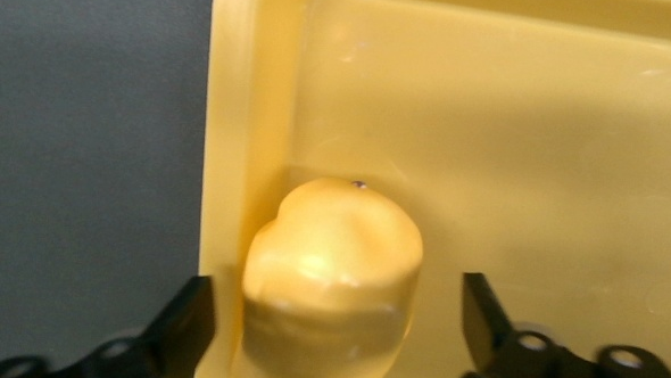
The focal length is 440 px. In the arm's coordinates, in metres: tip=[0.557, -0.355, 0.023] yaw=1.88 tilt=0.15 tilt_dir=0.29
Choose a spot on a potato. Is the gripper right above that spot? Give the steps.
Potato: pixel (330, 287)
Going straight down, the gripper lands at: (339, 304)
Gap right in the image ≈ 0.000 m
Gap up in the image ≈ 0.022 m
Image right, in the arm's axes = (cos(yaw), sin(yaw)) = (cos(1.88), sin(1.88)) = (-0.304, 0.953)
Image up, in the arm's axes = (-sin(yaw), cos(yaw)) = (-0.953, -0.304)
Move = gap right × image right + gap up × image up = 0.000 × (-0.304, 0.953) + 0.022 × (-0.953, -0.304) = (-0.021, -0.007) m
Goal = tip + move = (0.557, -0.355) + (-0.021, -0.007) = (0.536, -0.362) m
Distance to move = √((-0.021)² + (-0.007)²) = 0.022 m
Lined up (within 0.02 m)? 0.022 ≥ 0.02, so no
